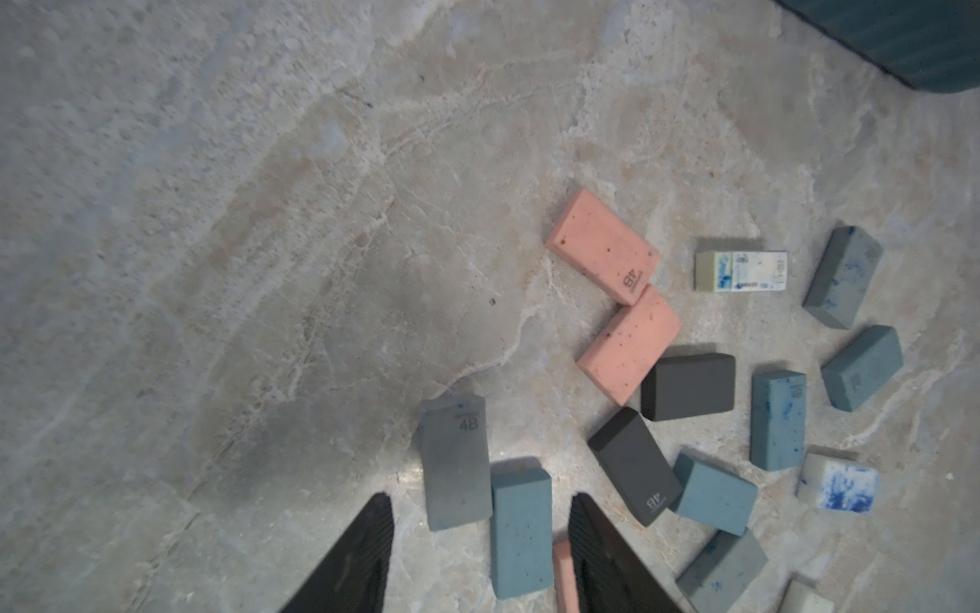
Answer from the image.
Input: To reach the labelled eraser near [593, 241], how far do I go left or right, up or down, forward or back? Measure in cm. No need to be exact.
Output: right: 4; up: 5; forward: 7
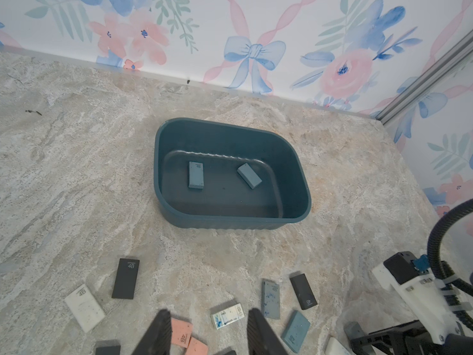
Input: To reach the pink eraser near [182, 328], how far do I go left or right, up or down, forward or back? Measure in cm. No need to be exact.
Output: left: 4; down: 16; forward: 10
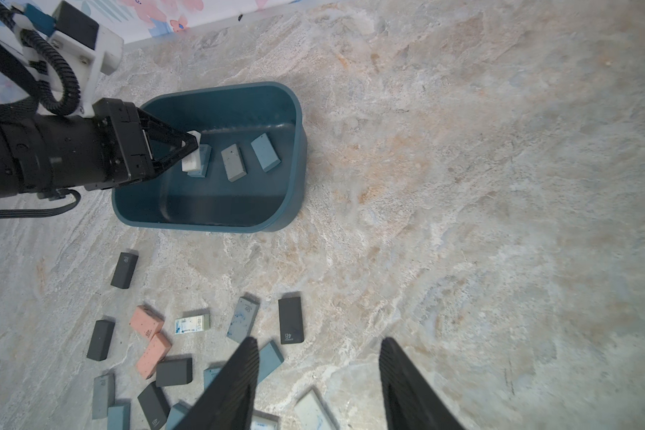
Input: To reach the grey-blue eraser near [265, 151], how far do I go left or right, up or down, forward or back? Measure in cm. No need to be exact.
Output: left: 8; up: 1; forward: 26
